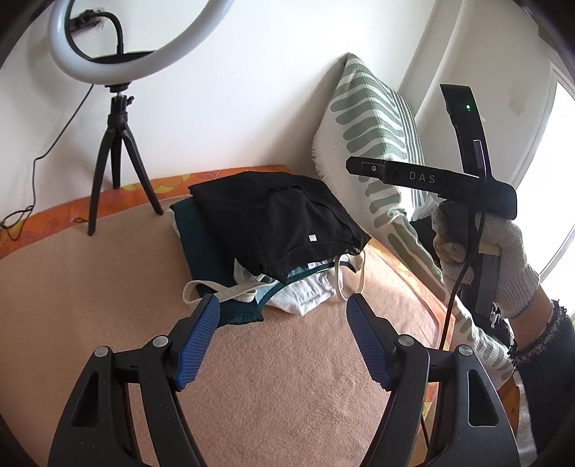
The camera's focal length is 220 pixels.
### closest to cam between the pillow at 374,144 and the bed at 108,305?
The bed.

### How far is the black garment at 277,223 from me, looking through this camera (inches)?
10.3 in.

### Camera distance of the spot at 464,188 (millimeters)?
132 mm.

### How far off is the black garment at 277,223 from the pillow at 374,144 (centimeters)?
44.1 cm.

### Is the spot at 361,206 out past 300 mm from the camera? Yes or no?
Yes.

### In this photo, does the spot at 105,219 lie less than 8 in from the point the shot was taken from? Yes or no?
No.

